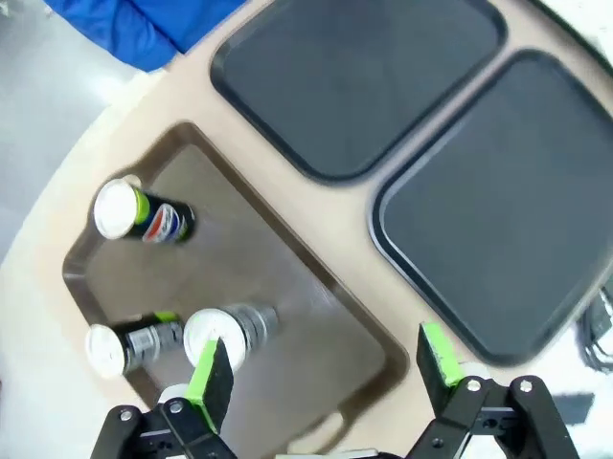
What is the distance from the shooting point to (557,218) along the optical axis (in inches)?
12.72

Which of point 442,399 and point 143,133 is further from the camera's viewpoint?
point 143,133

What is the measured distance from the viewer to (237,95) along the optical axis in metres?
0.382

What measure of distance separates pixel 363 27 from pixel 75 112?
150.4cm

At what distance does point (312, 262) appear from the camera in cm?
35.9

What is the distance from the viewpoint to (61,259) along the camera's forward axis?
417mm

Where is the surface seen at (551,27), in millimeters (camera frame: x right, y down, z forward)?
(330, -305, 326)

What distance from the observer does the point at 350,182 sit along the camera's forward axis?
1.178 feet

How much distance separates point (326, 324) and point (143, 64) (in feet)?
1.534

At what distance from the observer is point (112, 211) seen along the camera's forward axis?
0.272 m

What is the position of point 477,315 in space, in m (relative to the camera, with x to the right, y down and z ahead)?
(0.174, 0.072, 0.334)

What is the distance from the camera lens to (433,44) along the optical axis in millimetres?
350

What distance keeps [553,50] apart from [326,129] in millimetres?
335

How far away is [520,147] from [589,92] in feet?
0.514

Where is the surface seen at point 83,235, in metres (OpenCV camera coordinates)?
(-0.305, -0.015, 0.390)

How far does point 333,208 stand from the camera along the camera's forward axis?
0.362 m

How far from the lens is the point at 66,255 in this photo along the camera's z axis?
0.391 metres

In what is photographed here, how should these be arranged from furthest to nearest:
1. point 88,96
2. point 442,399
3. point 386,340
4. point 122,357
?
point 88,96 > point 386,340 > point 122,357 > point 442,399

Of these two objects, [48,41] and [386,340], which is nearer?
[386,340]

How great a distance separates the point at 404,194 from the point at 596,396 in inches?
21.01

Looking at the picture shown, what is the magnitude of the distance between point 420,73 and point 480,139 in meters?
0.102

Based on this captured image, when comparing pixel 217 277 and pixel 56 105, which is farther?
pixel 56 105

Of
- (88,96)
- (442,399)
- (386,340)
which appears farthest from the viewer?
(88,96)
